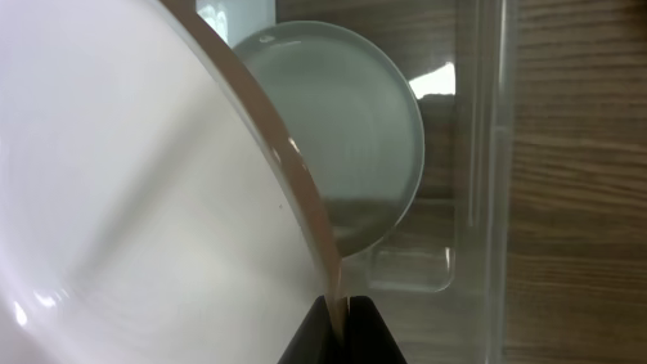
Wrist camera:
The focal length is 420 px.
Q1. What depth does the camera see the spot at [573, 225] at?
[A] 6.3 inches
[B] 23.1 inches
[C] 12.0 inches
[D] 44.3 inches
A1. [C]

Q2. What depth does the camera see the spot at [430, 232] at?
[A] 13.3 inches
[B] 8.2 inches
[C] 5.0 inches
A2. [A]

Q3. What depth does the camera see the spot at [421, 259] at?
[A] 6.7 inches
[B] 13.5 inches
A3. [B]

